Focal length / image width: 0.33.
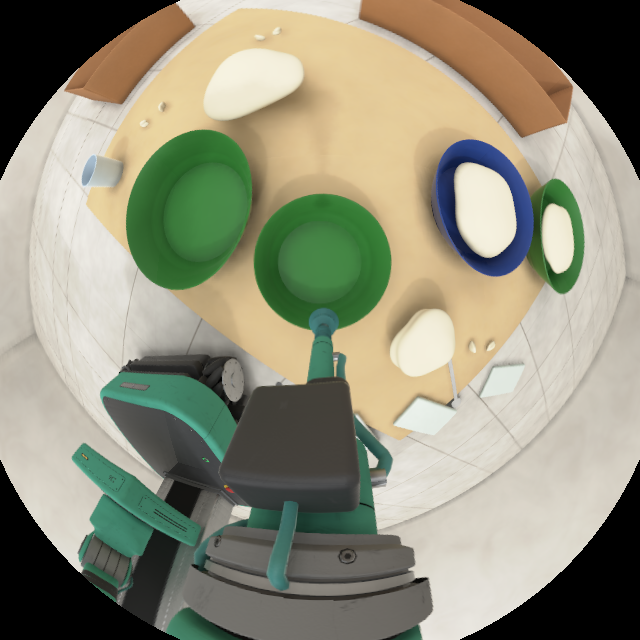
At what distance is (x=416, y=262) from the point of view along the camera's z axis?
45.0cm

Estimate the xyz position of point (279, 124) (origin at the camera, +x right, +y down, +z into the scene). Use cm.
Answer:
(-9.6, -46.4, 33.9)

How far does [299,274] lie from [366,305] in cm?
15.5

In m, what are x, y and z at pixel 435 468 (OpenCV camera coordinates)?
(0.608, 0.782, 0.795)

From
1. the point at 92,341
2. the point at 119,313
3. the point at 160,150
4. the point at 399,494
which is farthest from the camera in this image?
the point at 399,494

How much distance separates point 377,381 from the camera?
1.873 feet

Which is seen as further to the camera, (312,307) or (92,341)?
(92,341)

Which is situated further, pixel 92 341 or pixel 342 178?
pixel 92 341

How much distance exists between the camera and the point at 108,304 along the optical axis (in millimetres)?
533

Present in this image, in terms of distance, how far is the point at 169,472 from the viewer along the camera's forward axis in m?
0.47

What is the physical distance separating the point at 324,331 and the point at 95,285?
39.46 inches

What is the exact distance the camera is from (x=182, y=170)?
360 mm

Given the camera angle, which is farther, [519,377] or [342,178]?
[519,377]

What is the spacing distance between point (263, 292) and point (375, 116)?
49.9 cm

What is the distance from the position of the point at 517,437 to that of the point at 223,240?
178.4cm

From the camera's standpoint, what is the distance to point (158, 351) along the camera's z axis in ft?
1.93

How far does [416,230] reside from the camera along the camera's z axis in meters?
0.42

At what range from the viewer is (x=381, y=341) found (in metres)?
0.53

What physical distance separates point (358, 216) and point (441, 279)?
26.5 cm

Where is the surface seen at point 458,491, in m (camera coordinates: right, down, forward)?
(1.073, 1.328, 0.983)

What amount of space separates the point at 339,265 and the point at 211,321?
1.211 ft

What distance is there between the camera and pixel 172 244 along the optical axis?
0.44m

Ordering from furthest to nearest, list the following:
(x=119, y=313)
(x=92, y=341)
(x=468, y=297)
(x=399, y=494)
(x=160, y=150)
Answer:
1. (x=399, y=494)
2. (x=92, y=341)
3. (x=119, y=313)
4. (x=468, y=297)
5. (x=160, y=150)
